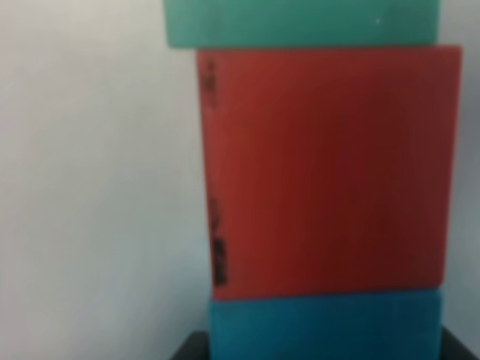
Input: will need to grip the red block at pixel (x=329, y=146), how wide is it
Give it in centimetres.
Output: Something like 4.1cm.
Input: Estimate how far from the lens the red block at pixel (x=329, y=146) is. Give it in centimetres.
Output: I'd say 9.0cm.
